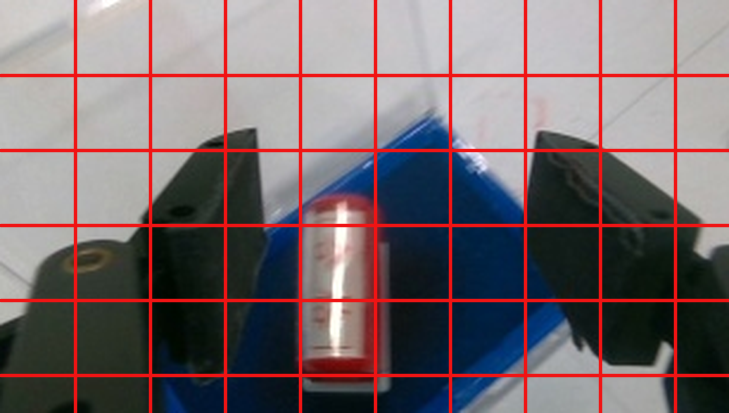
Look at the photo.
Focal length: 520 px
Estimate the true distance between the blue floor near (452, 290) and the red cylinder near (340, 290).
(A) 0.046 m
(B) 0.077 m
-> (A) 0.046 m
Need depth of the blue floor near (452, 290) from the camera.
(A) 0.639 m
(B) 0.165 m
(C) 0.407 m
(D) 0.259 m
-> (B) 0.165 m
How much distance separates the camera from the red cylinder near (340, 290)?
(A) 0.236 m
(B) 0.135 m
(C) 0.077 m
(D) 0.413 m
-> (B) 0.135 m
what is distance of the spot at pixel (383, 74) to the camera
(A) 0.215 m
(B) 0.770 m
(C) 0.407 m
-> (A) 0.215 m
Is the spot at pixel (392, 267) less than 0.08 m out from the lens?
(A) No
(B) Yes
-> (A) No
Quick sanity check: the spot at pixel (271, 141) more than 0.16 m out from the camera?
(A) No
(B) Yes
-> (B) Yes
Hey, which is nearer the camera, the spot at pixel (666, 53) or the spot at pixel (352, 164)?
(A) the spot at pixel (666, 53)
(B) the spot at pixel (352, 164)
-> (B) the spot at pixel (352, 164)
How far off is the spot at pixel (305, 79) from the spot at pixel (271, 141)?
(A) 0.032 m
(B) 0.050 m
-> (A) 0.032 m
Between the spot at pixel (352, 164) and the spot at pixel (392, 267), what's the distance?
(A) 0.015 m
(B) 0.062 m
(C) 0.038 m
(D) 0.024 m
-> (C) 0.038 m
